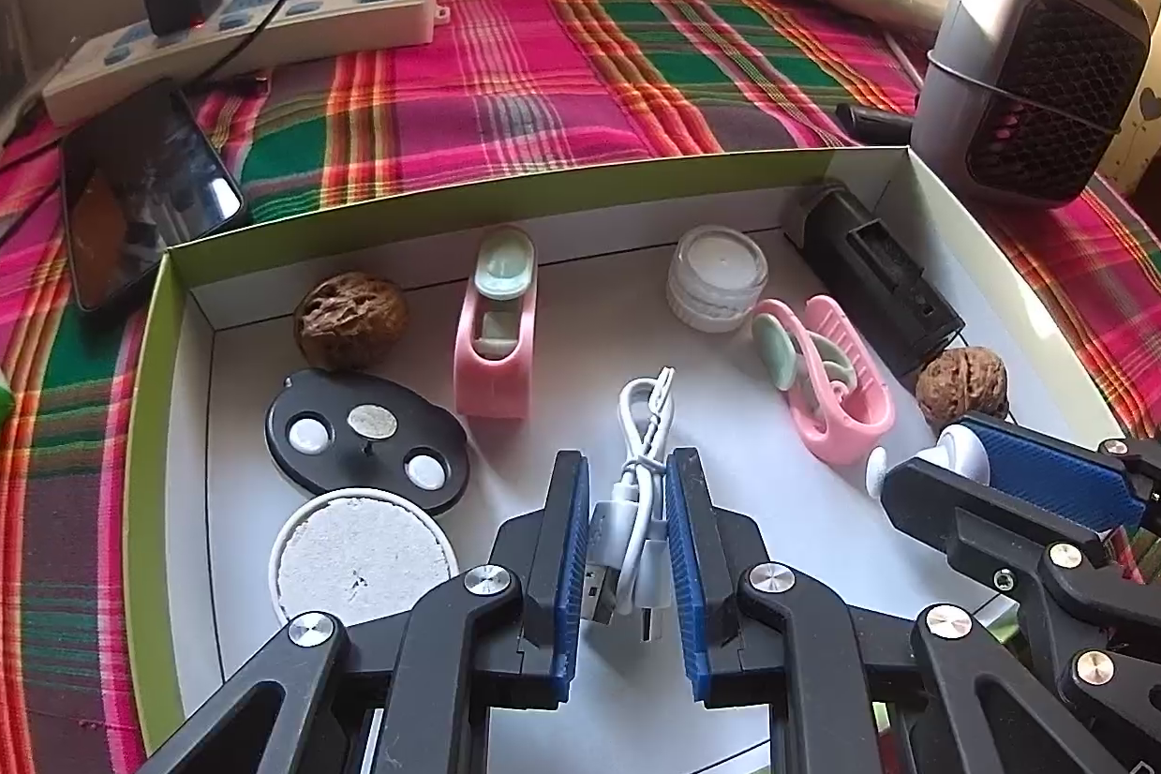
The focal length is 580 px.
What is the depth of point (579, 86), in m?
0.250
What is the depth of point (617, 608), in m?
0.105
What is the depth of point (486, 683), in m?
0.064
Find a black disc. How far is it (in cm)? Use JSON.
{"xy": [362, 429], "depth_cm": 10.4}
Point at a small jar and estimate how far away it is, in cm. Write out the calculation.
Position in the image: (716, 281)
Edge pixels: (699, 330), (733, 229)
Size in the image = sqrt((733 - 699)^2 + (330 - 229)^2) = 107 px
Real size: about 3.1 cm
Depth = focal length * real size / size in the image = 580 * 3.1 / 107 = 16.8 cm
